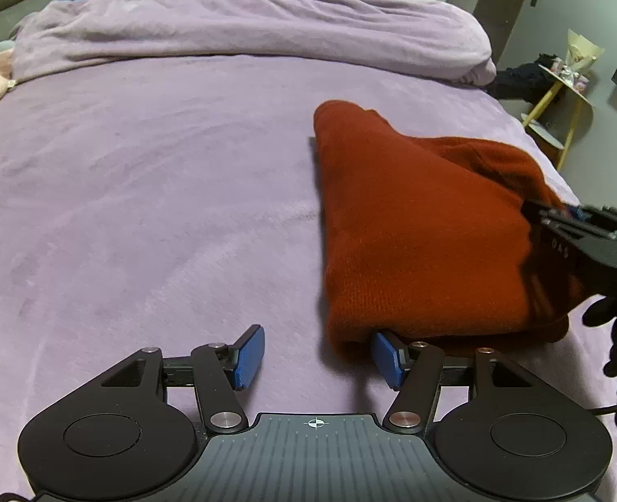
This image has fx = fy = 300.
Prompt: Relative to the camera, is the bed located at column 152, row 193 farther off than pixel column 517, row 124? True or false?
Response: false

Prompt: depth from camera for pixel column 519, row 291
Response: 0.158m

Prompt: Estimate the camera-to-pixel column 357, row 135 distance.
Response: 0.230m

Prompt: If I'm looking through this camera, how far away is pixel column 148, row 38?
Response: 0.482m

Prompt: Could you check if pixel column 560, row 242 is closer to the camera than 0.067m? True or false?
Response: false

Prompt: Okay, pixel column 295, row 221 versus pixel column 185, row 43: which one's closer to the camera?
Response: pixel column 295, row 221

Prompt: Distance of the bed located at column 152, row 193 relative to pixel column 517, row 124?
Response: 0.777m

